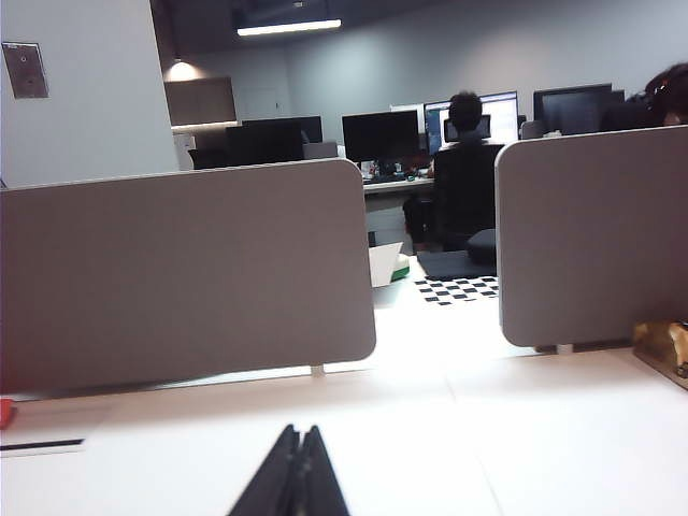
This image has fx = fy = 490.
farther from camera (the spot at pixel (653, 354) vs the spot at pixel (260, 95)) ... the spot at pixel (260, 95)
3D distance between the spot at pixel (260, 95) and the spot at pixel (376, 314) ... 187 inches
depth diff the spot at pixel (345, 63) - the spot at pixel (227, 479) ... 177 inches
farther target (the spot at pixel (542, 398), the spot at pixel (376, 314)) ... the spot at pixel (376, 314)
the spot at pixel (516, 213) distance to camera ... 28 inches
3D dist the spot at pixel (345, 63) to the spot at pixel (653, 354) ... 192 inches
